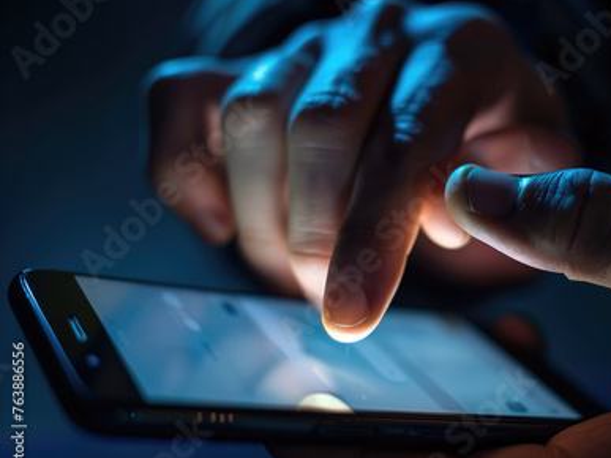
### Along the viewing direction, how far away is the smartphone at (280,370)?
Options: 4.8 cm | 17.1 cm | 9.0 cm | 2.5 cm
17.1 cm

